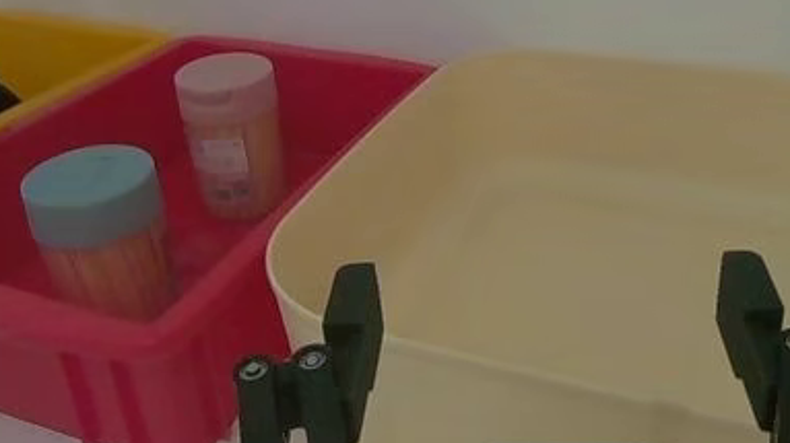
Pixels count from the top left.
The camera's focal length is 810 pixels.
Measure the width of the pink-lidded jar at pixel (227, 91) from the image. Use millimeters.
46 mm
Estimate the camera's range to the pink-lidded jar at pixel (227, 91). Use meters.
0.409 m
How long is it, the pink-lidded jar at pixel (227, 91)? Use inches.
3.5 in
